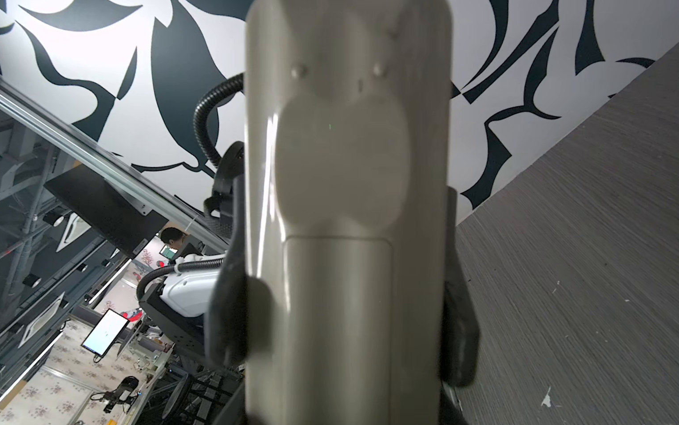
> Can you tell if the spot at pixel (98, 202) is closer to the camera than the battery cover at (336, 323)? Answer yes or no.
No.
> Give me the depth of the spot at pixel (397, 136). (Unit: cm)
6.3 cm.
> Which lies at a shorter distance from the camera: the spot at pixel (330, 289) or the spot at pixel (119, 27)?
The spot at pixel (330, 289).
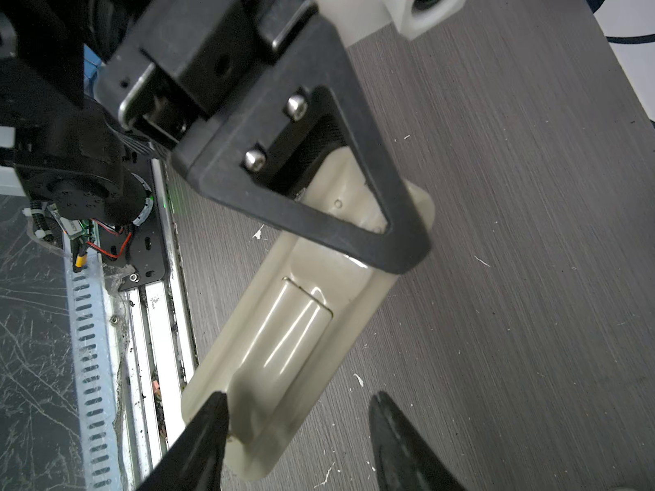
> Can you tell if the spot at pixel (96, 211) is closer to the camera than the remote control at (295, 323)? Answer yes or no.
No.
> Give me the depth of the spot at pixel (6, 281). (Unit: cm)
28.7 cm.
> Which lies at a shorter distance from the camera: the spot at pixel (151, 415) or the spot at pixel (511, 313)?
The spot at pixel (151, 415).
